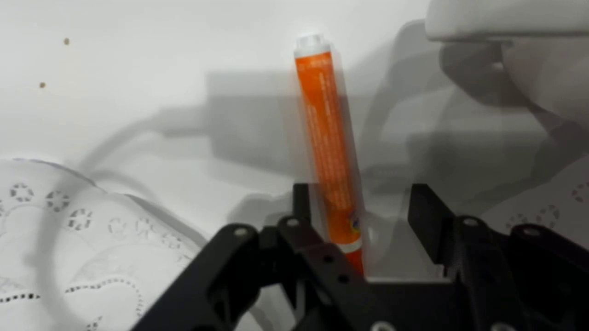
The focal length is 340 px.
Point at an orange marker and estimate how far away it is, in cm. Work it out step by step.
Location: (314, 61)
Opposite edges: (313, 158), (347, 152)
Size in the image = sqrt((347 - 313)^2 + (158 - 152)^2) = 35 px
True size: about 1.6 cm
Distance = focal length * true size / size in the image = 340 * 1.6 / 35 = 15.5 cm
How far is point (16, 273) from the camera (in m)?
0.19
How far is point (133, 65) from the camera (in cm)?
15.6
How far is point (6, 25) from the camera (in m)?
0.15
